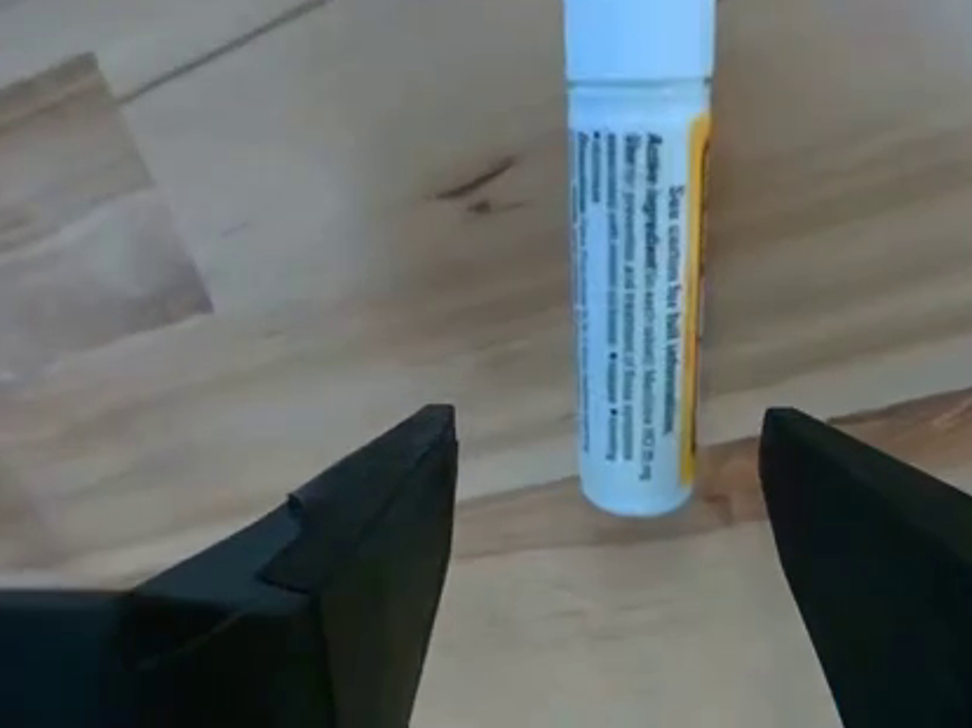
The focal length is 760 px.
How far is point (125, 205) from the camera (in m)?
0.128
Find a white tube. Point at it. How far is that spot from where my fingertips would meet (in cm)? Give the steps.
Where the fingertips would meet: at (625, 445), depth ≈ 11.0 cm
White tube: at (637, 236), depth ≈ 9.7 cm
Ahead = object depth − fingertip depth = 9.7 − 11.0 = -1.3 cm
Right of the fingertips ≈ 0.0 cm
Down from the fingertips ≈ -2.9 cm
Distance = √(ahead² + right² + down²) = √((-1.3)² + 0.0² + (-2.9)²) = 3.2 cm
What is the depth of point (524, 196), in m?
0.117
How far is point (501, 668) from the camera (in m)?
0.151
